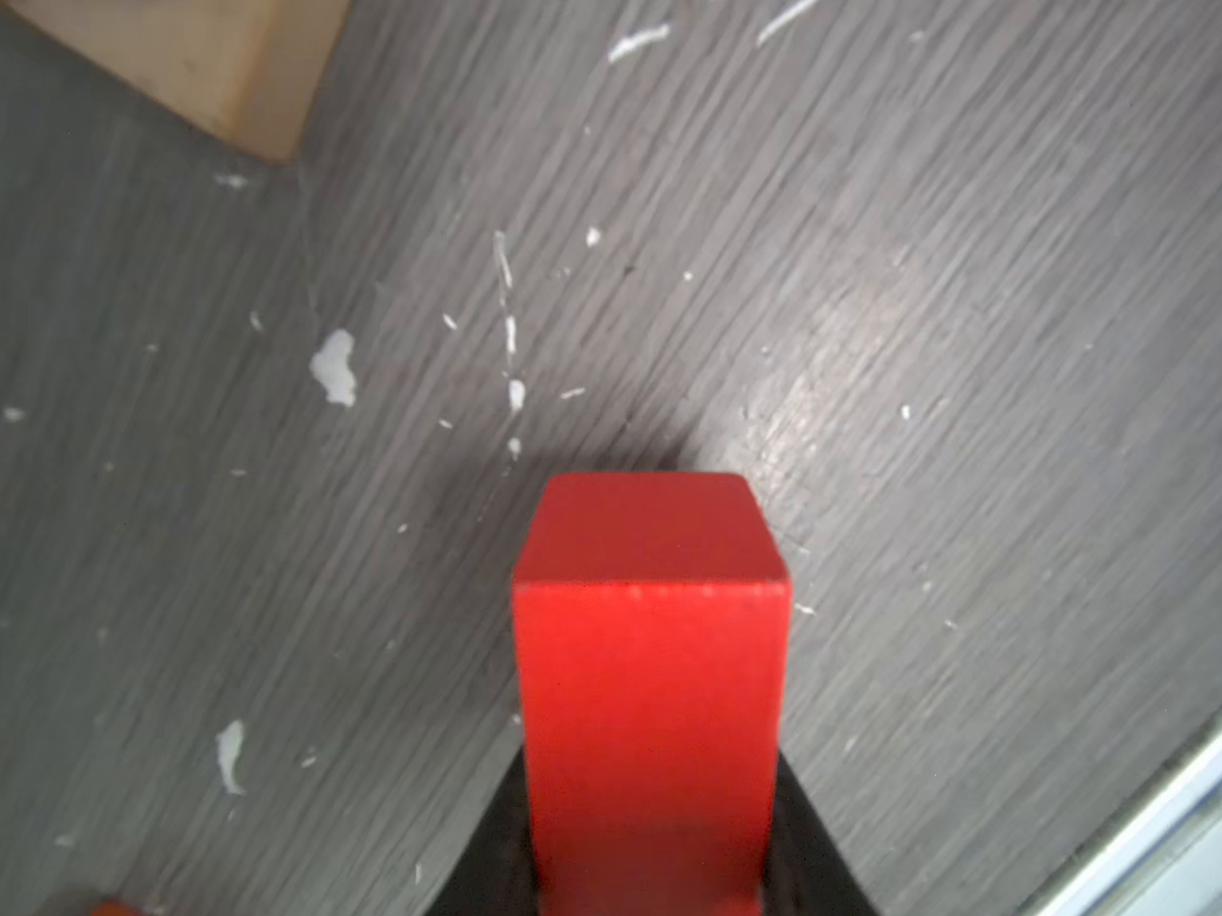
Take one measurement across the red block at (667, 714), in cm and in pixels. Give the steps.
Actual span ≈ 2.8 cm
Endpoints: (523, 714), (778, 714)
Span in the image = 778 - 523 = 255 px
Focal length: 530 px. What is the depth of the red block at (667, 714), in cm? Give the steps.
Depth = focal length * actual span / span in the image = 530 * 2.8 / 255 = 5.8 cm
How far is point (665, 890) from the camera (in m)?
0.068
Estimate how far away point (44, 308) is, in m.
0.079
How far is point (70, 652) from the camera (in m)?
0.094
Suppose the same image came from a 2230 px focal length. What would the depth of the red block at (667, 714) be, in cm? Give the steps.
Depth = focal length * actual span / span in the image = 2230 * 2.8 / 255 = 24.5 cm
